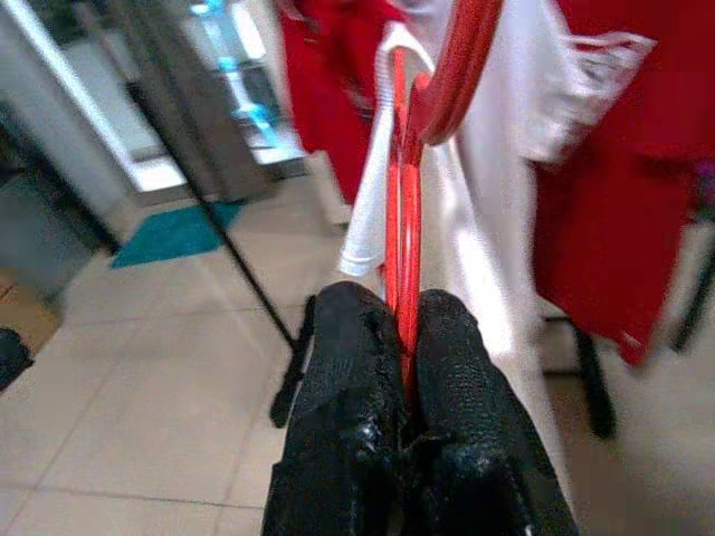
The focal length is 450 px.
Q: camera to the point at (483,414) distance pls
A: 0.061m
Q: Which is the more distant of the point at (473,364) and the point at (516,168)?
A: The point at (516,168)
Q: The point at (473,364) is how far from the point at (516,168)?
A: 0.514m
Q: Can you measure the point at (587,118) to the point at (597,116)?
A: 0.010m
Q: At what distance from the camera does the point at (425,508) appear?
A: 0.061m
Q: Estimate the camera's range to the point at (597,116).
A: 0.477m
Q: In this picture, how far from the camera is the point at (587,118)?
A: 0.484m
